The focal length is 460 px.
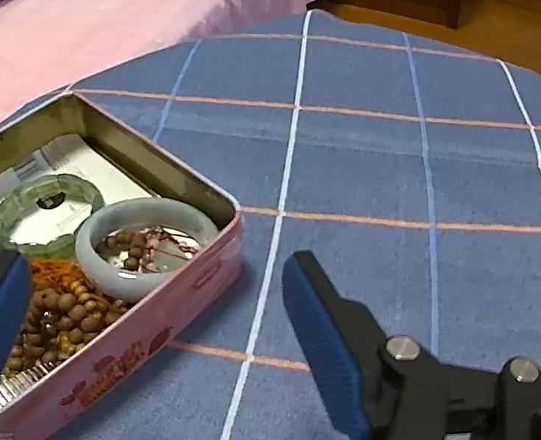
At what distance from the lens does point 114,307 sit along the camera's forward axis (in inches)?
7.55

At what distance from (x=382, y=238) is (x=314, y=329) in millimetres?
160

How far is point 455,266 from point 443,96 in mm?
142

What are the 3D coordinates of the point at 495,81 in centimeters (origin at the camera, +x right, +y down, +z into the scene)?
(19.1, -10.0, 33.0)

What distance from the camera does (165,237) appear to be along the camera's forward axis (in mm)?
236

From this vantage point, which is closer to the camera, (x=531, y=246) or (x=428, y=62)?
(x=531, y=246)

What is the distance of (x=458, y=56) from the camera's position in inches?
13.78

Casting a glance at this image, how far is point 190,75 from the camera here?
1.083 feet

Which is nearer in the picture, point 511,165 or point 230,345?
point 230,345

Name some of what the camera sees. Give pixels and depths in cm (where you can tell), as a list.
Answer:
- blue checked tablecloth [422, 170]: 27.8 cm
- pale jade bangle [145, 249]
- pink metal tin [164, 329]: 19.8 cm
- pink sheet [17, 49]: 64.1 cm
- green bangle [52, 202]

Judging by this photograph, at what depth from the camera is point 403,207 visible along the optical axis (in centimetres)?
26.2

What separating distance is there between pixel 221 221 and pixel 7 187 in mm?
139

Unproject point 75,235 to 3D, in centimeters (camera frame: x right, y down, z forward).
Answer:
(-9.8, 1.0, 21.8)

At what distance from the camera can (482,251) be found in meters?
0.243

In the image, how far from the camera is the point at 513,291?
22.6 cm

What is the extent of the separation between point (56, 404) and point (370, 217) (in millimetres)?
187

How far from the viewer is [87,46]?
0.641 m

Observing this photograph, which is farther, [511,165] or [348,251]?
[511,165]
